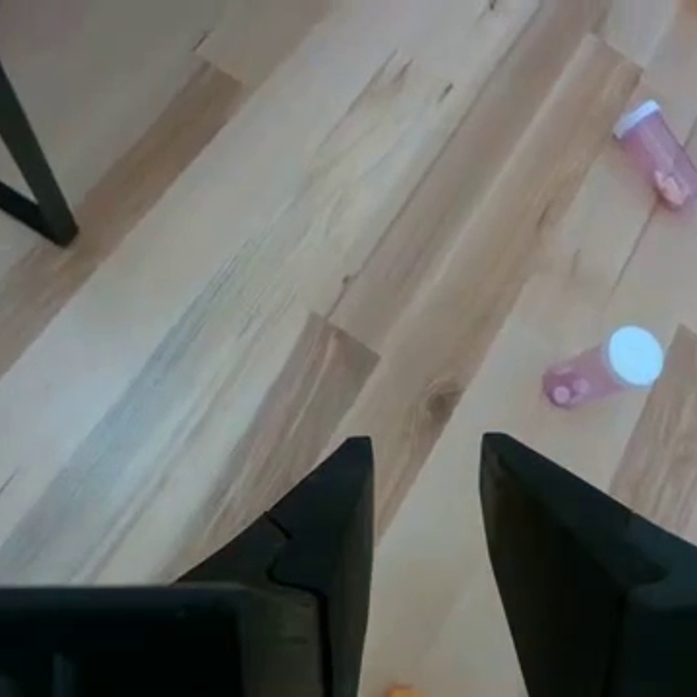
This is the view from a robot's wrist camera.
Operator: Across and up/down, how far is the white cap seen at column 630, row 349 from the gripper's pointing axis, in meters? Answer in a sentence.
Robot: The alignment correction needed for the white cap seen at column 630, row 349 in gripper coordinates is 0.100 meters to the right and 0.033 meters down.
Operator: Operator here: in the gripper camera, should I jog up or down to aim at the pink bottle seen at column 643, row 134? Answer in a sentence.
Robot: Shift up, then it points at the pink bottle seen at column 643, row 134.
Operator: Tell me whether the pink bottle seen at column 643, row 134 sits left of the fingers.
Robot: Nope
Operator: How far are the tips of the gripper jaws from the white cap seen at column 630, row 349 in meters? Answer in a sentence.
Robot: Distance is 0.187 meters.
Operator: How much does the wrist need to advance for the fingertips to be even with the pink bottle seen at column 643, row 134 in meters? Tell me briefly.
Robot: The pink bottle seen at column 643, row 134: 0.290 meters.
